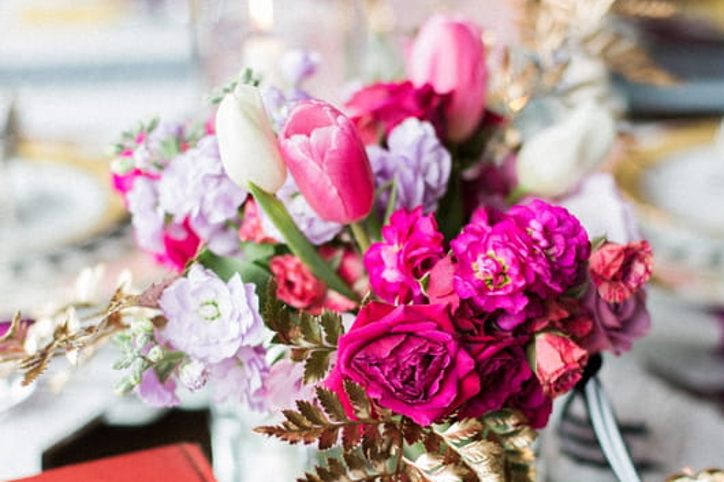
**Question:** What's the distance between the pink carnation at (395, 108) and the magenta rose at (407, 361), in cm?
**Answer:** 13.7 centimeters.

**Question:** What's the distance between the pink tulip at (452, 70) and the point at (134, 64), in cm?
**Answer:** 69.7 centimeters.

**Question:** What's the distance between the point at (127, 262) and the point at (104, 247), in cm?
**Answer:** 2.0 centimeters.

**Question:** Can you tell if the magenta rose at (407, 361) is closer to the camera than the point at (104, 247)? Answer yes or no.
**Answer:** Yes.

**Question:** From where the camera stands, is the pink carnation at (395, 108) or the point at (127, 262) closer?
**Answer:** The pink carnation at (395, 108).

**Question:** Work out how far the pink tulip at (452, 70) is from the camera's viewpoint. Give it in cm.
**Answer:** 80.9 centimeters.

